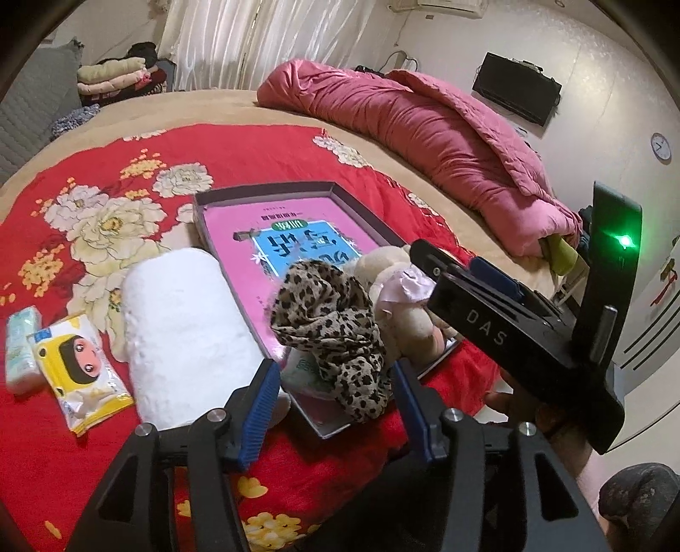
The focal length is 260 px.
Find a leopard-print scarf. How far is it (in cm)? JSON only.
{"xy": [327, 314], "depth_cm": 15.8}
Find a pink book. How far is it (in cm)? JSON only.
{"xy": [289, 237], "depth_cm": 30.8}
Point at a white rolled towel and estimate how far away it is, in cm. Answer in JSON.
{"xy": [182, 331], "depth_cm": 12.2}
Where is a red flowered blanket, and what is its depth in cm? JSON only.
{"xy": [255, 153], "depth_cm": 47.4}
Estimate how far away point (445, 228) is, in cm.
46.1
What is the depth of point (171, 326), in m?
0.12
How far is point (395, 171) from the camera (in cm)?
63.8
